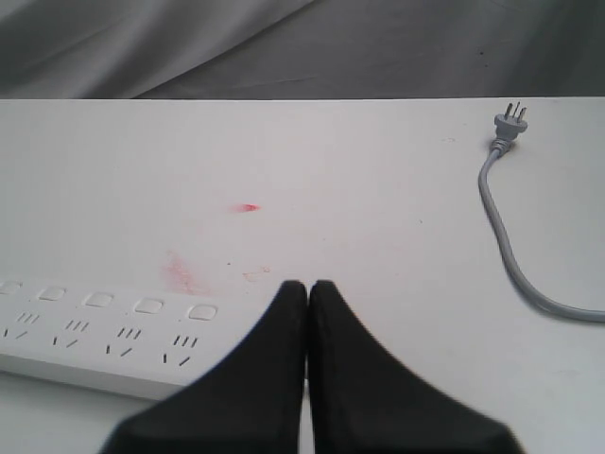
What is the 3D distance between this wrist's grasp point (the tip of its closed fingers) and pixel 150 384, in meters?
0.204

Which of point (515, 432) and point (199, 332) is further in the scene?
point (199, 332)

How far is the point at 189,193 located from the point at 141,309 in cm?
19.2

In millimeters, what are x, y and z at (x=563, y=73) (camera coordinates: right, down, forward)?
(607, -309, 1089)

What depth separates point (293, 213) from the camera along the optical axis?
0.455 m

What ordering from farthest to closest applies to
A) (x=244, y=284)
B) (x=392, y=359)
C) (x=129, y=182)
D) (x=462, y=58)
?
(x=462, y=58) > (x=129, y=182) > (x=244, y=284) > (x=392, y=359)

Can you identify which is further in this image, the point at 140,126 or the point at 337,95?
the point at 337,95

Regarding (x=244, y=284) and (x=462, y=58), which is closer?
(x=244, y=284)

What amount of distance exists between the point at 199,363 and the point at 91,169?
14.87 inches

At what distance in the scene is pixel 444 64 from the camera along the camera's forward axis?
1146mm

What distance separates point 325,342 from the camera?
0.086m

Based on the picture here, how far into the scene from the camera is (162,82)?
4.397ft

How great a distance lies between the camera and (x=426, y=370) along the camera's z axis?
0.965 ft

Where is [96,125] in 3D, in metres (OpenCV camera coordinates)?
(-0.306, -0.122, 0.703)

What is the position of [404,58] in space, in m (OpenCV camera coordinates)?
(0.254, -0.367, 1.158)

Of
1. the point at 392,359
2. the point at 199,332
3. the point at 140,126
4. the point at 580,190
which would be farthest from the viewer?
the point at 140,126

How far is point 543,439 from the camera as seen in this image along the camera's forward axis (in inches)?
9.91

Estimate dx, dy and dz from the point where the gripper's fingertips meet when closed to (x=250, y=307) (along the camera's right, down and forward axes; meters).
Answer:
(-0.038, 0.038, 0.209)

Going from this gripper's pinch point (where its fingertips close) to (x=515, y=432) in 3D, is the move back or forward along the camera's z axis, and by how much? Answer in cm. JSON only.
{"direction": "forward", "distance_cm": 13.6}

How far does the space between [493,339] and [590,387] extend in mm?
57

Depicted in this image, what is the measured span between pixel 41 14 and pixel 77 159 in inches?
35.47

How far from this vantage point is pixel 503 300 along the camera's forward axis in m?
0.335

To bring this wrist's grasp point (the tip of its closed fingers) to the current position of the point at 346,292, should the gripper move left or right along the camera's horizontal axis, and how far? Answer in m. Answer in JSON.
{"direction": "right", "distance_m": 0.033}

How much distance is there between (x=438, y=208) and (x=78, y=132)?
528 millimetres

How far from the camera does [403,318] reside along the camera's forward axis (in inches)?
13.03

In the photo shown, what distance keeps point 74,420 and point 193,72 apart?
1142 mm

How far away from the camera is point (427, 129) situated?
57.7 cm
